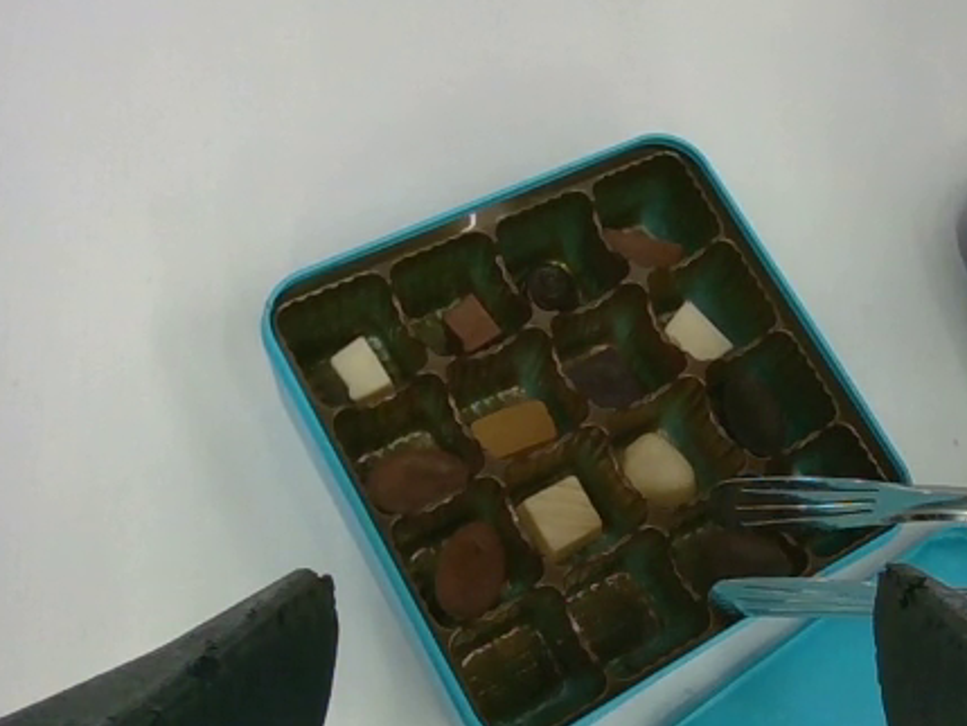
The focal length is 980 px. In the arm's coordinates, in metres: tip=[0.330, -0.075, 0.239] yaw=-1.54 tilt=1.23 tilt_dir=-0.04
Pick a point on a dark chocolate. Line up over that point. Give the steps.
Dark chocolate: pixel (469, 571)
Going straight down, the gripper lands at: (503, 714)
Error right in the picture ≈ -0.015 m
Error up in the picture ≈ 0.048 m
Picture right, in the arm's axes = (cos(yaw), sin(yaw)) = (cos(-1.54), sin(-1.54)) = (0.031, -1.000)
Picture up, in the arm's axes = (-sin(yaw), cos(yaw)) = (1.000, 0.031)
Move = error right × picture right + error up × picture up = -0.015 × (0.031, -1.000) + 0.048 × (1.000, 0.031) = (0.048, 0.016) m
Goal = tip + move = (0.330, -0.075) + (0.048, 0.016) = (0.378, -0.059) m
Length of the move = √(0.048² + 0.016²) = 0.051 m
Lined up before the move (within 0.02 m)? 0.051 ≥ 0.02, so no
